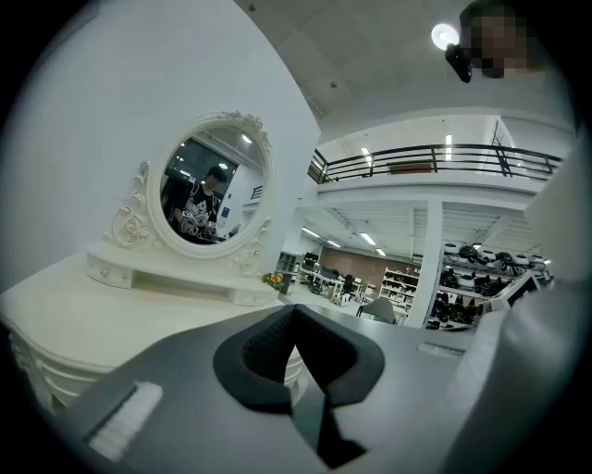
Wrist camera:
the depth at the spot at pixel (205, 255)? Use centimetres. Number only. 50.2
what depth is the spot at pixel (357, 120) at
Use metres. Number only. 3.302
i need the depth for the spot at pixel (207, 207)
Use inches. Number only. 20.7
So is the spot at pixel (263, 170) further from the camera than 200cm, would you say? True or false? false
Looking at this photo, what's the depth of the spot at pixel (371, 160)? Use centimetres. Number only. 279.1
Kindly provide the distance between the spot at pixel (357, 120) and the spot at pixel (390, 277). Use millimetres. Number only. 5770
